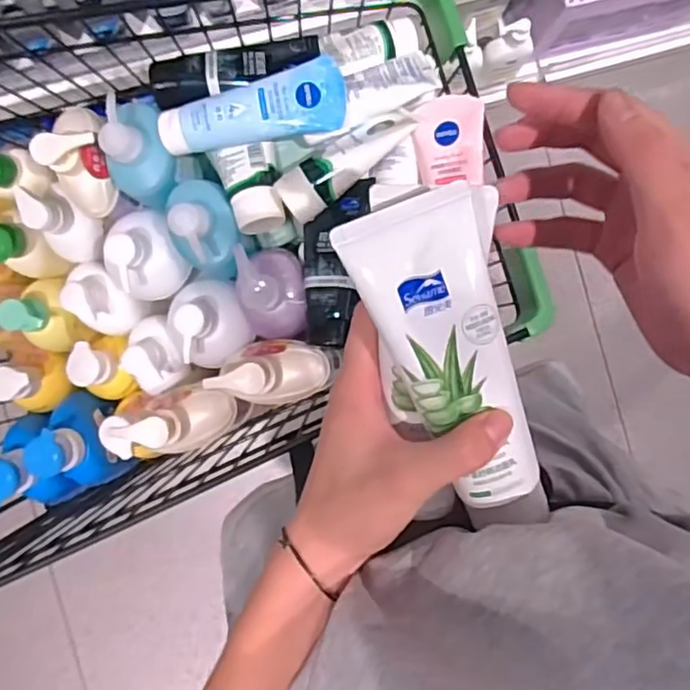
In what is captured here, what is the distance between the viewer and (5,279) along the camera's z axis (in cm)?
75.2

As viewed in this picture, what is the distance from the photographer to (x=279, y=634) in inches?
12.02

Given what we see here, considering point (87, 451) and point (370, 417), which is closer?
point (370, 417)

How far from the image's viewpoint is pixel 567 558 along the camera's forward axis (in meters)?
0.252

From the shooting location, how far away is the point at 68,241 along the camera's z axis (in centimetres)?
71.0

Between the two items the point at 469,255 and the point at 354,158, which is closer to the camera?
the point at 469,255

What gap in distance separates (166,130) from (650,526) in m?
0.518

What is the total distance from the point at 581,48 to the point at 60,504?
3.685 ft

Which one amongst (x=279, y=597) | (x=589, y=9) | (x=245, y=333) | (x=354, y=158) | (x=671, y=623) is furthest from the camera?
(x=589, y=9)

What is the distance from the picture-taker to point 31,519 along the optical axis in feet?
2.409

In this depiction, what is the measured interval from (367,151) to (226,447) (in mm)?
334

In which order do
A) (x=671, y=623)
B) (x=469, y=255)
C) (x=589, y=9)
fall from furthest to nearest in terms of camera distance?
1. (x=589, y=9)
2. (x=469, y=255)
3. (x=671, y=623)

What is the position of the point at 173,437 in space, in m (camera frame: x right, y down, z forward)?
(-0.158, 0.086, 0.598)

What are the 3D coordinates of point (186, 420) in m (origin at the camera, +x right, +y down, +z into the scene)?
(-0.153, 0.073, 0.627)

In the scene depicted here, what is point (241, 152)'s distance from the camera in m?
0.617

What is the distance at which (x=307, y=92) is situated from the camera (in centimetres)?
58.4

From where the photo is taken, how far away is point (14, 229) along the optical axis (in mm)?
680

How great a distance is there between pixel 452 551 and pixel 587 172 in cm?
19.0

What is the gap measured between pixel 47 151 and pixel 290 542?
1.524ft

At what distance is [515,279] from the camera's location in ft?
2.013

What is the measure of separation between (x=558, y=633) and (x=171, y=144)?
1.740 ft

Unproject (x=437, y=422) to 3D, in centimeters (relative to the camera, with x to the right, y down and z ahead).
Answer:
(4.2, 3.5, 29.2)

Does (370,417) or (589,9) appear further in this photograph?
(589,9)
